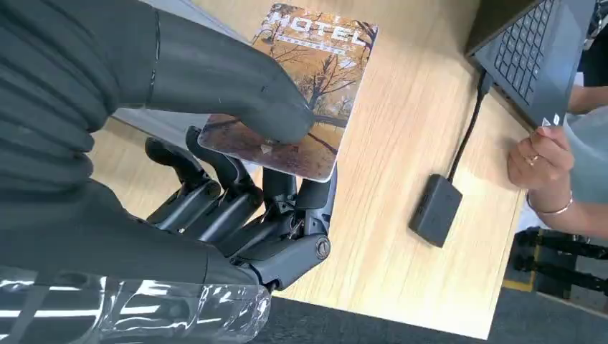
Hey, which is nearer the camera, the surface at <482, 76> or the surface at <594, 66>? the surface at <482, 76>
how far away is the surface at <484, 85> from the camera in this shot roughly 37.7 cm
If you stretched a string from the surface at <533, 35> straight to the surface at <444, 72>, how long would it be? roughly 17.9 cm
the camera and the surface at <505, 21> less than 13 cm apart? no
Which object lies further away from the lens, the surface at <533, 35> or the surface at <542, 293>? the surface at <542, 293>
